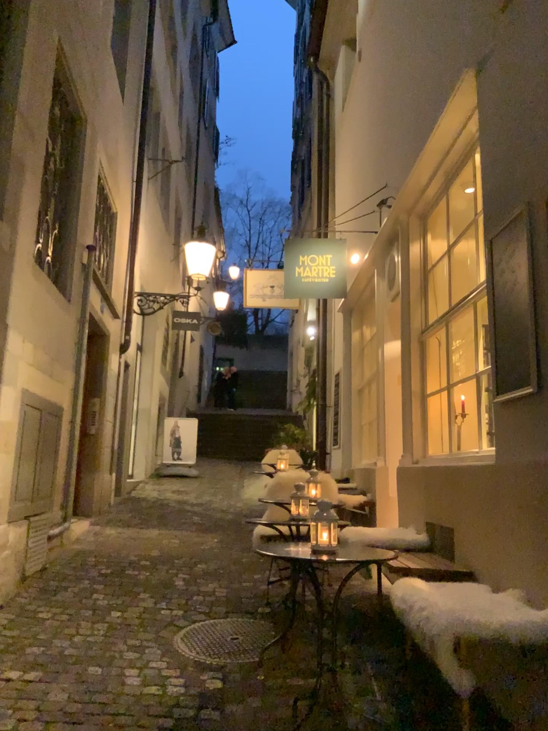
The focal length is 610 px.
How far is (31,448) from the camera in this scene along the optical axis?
14.1ft

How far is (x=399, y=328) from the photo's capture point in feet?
16.1

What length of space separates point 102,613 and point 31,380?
159 cm

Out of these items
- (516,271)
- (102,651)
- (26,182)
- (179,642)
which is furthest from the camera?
(26,182)

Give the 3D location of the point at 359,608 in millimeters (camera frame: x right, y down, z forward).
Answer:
(571, 1647, 4020)

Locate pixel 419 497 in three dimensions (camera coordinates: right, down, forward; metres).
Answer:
(0.96, 0.91, 4.00)

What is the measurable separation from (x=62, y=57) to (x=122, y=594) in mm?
3932

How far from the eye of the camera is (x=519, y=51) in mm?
2566

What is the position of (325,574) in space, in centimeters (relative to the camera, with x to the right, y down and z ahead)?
(36, 149, 420)

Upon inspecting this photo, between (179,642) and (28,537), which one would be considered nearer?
(179,642)

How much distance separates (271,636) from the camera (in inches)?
143

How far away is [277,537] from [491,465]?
2078 millimetres

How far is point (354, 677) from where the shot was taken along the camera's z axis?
2.87 metres

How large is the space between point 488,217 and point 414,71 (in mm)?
1954

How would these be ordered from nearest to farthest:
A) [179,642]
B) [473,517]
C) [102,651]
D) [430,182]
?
[473,517] < [102,651] < [179,642] < [430,182]

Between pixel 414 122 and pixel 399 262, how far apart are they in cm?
110

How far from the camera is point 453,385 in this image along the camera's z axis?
13.0 feet

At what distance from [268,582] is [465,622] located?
2649 mm

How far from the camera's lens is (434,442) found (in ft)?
13.7

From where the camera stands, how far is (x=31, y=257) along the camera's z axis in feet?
13.2

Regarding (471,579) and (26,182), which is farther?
(26,182)

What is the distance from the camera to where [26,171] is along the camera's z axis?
3.75 meters
